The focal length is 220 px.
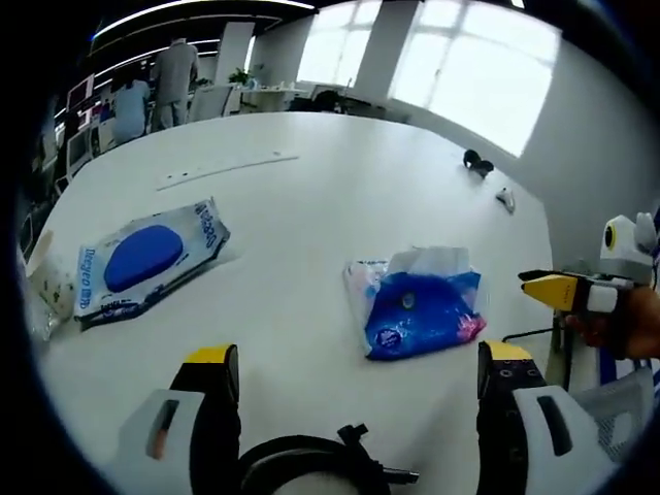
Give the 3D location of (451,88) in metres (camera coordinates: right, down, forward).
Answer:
(1.122, -1.837, 1.704)

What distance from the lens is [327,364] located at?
0.496 feet

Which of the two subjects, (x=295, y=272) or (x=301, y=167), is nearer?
(x=295, y=272)

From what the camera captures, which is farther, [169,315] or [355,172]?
[355,172]

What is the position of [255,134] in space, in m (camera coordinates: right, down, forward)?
(-0.264, -0.333, 0.503)

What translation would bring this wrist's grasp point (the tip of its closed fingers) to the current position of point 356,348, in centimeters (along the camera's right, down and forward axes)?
(0.8, 2.6, 4.2)

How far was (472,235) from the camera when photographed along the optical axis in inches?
14.02

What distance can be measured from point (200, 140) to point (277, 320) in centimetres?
56.2

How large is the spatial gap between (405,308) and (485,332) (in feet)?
0.368

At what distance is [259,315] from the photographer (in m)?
0.167

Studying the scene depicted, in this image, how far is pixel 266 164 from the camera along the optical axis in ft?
1.219

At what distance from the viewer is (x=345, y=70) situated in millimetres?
2491

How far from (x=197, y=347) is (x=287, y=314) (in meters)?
0.084

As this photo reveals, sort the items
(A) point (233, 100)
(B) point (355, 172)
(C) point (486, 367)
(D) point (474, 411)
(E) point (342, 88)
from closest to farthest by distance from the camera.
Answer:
(C) point (486, 367)
(D) point (474, 411)
(B) point (355, 172)
(E) point (342, 88)
(A) point (233, 100)

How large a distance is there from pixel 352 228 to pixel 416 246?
89 mm

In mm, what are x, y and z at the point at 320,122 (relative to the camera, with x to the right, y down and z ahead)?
(-117, -520, 745)

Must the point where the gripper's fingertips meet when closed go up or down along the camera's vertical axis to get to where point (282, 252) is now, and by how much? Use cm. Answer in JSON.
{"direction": "up", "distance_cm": 5.2}

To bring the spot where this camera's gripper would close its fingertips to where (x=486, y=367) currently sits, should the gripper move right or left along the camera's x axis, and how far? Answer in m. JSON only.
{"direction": "right", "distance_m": 0.069}

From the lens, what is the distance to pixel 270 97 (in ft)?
8.481

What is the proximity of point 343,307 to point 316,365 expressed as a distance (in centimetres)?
6.0

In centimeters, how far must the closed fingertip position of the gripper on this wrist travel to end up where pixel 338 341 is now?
4.8

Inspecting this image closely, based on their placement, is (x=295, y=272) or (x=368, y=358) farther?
(x=295, y=272)

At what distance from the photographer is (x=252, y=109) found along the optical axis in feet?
10.848

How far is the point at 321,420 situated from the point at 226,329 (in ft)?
0.332

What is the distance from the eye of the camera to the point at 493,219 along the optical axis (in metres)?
0.453

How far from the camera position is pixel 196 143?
41.0cm

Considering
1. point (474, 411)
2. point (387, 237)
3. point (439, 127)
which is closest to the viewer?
point (474, 411)
